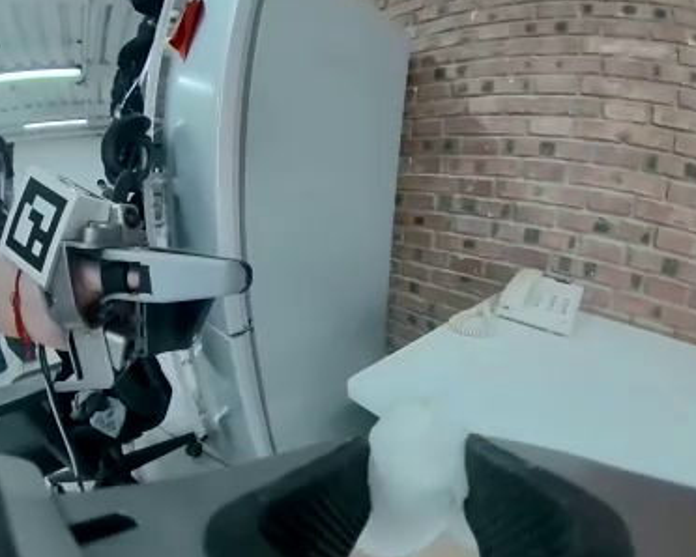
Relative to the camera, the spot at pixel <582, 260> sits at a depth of 0.544 meters.
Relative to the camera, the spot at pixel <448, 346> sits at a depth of 0.419 meters.
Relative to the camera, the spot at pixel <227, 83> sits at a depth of 0.449 meters.
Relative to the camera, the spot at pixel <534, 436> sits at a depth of 0.226 meters.
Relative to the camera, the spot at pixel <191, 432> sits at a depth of 1.003 meters.
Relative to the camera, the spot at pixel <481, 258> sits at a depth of 0.753 meters.
